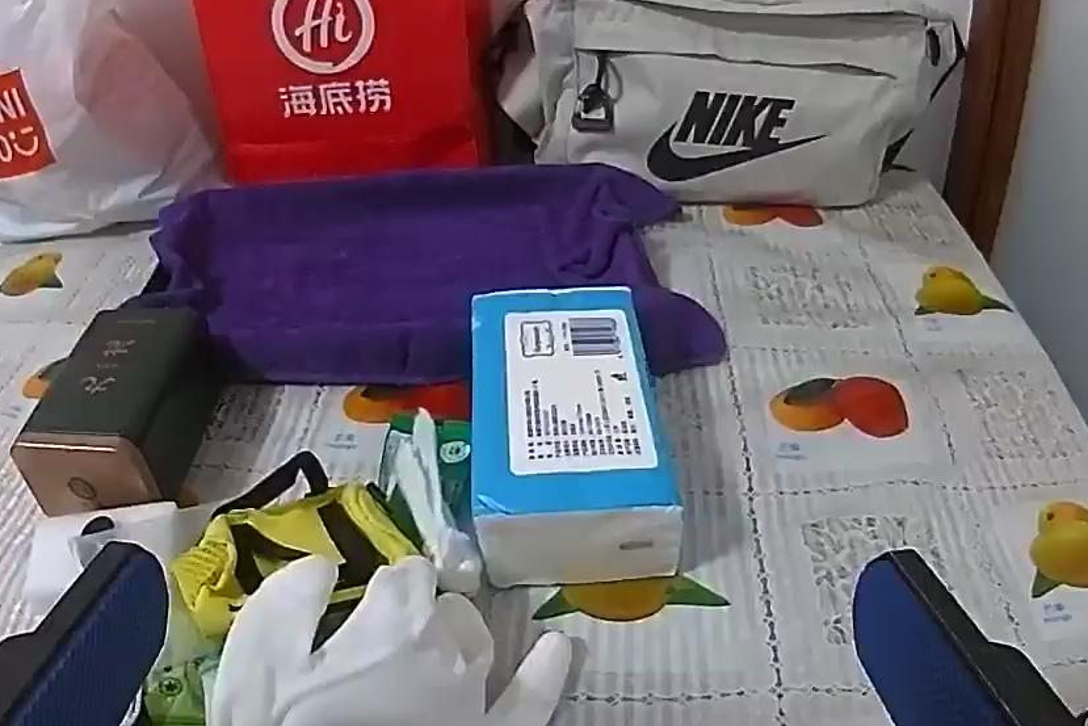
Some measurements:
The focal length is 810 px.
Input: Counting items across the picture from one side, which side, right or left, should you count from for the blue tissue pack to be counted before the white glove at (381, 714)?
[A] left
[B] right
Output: B
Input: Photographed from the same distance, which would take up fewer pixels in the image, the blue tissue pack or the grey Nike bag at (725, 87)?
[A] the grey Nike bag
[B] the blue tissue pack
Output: B
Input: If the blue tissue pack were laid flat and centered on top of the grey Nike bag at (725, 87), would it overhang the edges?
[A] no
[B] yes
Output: A
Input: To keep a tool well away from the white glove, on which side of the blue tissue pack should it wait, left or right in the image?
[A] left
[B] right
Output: B
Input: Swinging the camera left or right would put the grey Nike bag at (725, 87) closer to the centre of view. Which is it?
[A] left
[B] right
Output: B
